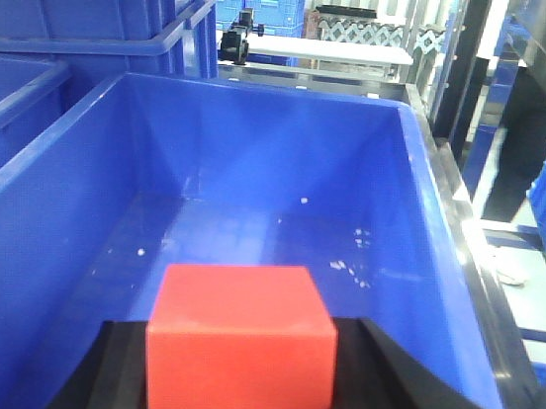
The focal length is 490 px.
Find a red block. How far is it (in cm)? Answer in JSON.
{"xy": [241, 338], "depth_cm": 8.6}
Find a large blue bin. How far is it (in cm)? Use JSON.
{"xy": [128, 190], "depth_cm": 63.0}
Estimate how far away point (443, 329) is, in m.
0.29
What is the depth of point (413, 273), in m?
0.38
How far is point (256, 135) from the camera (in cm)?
60.0
